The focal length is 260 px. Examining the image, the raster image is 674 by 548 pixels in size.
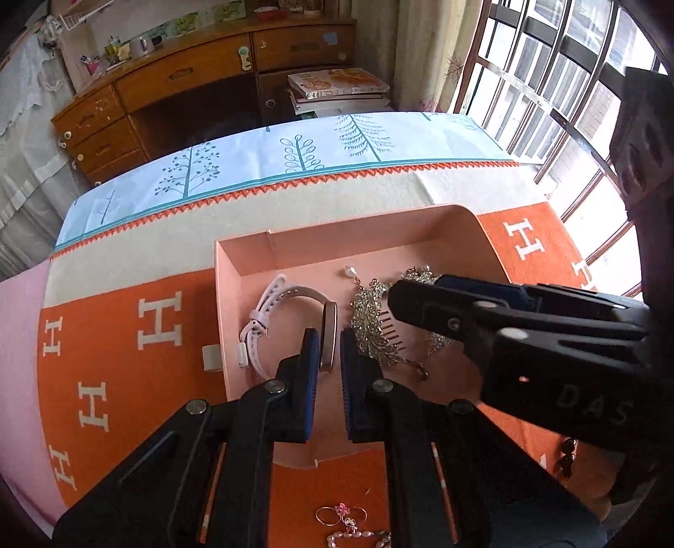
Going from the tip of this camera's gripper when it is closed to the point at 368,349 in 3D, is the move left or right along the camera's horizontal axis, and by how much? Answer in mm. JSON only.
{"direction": "right", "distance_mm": 25}

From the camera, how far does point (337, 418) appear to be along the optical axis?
139 mm

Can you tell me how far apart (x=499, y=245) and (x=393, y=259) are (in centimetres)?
11.3

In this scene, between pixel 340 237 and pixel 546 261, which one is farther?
pixel 546 261

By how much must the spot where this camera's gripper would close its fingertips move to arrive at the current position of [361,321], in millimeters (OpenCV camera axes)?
(21, 2, 35)

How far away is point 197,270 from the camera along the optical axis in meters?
0.189

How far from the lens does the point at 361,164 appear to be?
0.823 feet

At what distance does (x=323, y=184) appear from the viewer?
234 millimetres

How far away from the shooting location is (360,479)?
120 mm

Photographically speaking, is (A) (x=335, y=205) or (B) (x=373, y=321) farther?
(A) (x=335, y=205)

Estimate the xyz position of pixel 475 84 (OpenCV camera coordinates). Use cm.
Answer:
(43.3, -53.8, 54.2)

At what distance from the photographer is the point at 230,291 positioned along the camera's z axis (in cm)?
15.0

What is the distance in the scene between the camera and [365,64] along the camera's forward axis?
67.9 cm

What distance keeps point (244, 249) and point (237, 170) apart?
0.437ft

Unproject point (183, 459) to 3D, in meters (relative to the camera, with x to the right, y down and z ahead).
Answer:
(-0.033, 0.045, 0.039)

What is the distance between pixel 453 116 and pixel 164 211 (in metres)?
0.418

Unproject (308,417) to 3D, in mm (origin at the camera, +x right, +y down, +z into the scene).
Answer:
(-6, 44, 64)

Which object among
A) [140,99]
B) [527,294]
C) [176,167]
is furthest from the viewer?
[140,99]

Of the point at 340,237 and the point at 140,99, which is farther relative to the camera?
the point at 140,99

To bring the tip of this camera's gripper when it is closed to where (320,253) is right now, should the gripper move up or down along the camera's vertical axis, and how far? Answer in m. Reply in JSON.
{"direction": "up", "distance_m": 0.043}

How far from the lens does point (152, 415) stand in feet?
0.431

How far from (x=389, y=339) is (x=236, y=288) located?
0.347 ft

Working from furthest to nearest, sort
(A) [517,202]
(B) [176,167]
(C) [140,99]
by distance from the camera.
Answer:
(C) [140,99] > (B) [176,167] > (A) [517,202]

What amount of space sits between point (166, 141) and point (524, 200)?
1194 millimetres

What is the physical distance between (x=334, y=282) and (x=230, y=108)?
931 mm

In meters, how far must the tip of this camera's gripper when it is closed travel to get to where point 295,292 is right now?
0.049

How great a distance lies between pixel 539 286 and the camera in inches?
3.96
